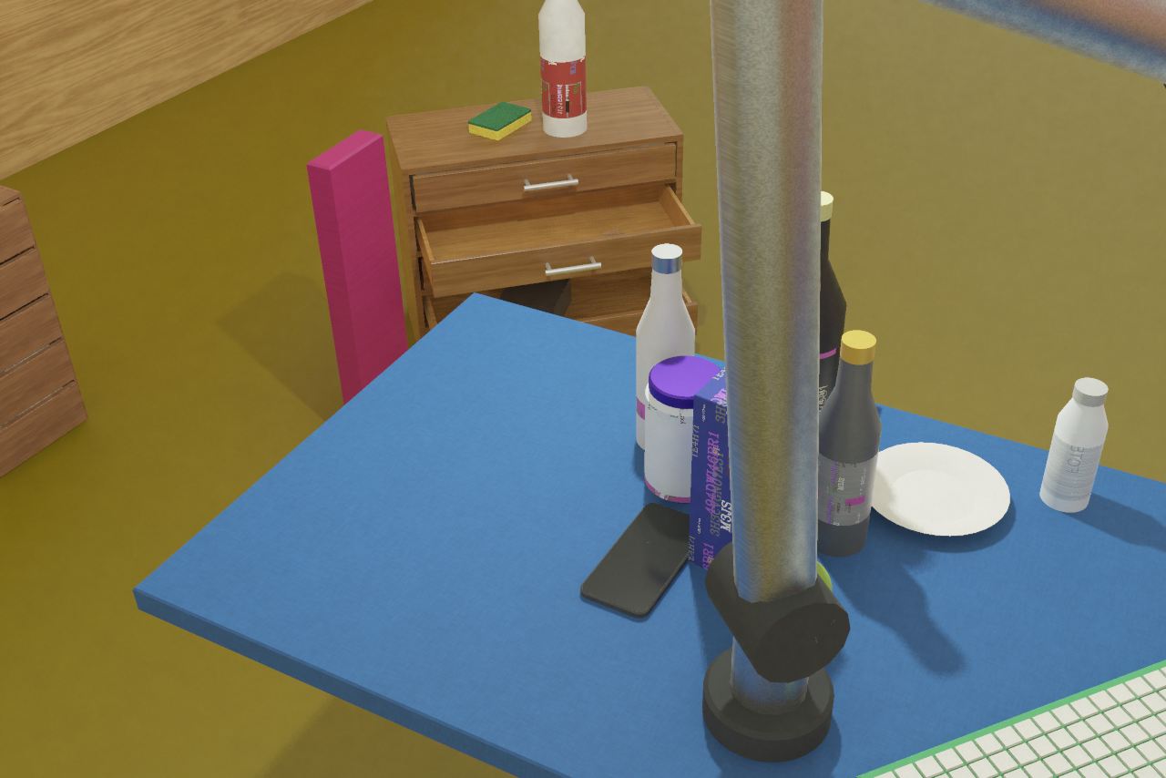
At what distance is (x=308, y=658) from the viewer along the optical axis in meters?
1.18

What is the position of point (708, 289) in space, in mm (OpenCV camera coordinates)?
(286, -228, 3015)

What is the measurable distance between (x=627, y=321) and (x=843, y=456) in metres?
1.43

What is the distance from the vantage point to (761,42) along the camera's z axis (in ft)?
2.39

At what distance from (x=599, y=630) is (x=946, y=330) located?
1860 mm

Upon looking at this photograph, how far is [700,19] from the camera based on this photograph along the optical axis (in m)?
4.43

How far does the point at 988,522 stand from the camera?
128.6cm

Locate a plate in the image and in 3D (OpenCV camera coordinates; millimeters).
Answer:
(938,489), at (362, 102, 1344)

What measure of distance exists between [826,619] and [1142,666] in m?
0.34

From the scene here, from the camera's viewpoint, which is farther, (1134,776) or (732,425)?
(1134,776)

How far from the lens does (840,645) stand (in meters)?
1.03

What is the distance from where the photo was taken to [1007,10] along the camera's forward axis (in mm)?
784

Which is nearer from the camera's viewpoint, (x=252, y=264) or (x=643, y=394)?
(x=643, y=394)

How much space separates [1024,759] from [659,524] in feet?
1.34

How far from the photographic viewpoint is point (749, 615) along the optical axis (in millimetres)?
1004

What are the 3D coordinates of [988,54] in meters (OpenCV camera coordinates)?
(1.269, -1.047, 4.129)

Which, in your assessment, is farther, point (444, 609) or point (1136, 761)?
point (444, 609)

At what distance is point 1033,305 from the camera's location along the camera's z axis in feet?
9.61
